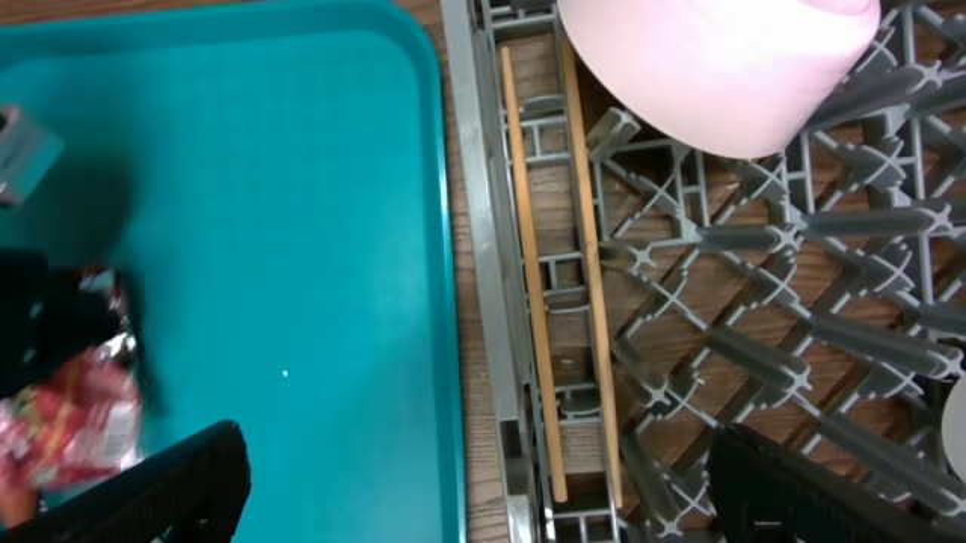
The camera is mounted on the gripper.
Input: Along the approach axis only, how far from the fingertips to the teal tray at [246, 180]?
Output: 21.1 cm
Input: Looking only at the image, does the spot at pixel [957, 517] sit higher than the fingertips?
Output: No
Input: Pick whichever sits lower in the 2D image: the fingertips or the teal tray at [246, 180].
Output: The fingertips
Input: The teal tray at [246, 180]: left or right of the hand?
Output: Left
